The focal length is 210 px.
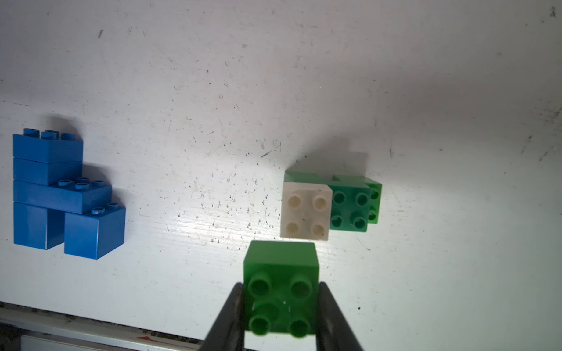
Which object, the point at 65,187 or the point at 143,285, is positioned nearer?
the point at 65,187

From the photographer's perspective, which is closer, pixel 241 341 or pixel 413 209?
pixel 241 341

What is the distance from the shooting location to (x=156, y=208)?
21.2 cm

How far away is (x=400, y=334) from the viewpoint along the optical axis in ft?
0.733

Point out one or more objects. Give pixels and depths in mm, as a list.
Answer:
- green brick (281,287): 84 mm
- white brick (304,211): 133 mm

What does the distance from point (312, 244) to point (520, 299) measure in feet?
0.900

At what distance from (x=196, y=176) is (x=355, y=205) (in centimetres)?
15.1

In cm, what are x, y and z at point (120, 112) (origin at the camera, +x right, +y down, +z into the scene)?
(-15.5, -5.7, 19.9)

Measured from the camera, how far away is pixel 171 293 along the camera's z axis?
0.225 metres

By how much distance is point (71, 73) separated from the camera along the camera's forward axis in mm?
196

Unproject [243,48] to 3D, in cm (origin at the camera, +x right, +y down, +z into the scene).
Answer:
(-3.5, -10.9, 18.9)

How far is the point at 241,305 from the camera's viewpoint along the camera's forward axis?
81mm

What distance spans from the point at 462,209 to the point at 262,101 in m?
0.219

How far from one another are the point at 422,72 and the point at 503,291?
22.6cm

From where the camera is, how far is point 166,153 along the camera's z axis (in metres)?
0.204

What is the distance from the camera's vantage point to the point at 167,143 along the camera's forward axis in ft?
0.663

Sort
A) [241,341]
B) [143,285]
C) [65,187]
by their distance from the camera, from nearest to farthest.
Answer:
[241,341]
[65,187]
[143,285]

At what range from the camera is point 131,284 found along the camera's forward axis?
225 mm
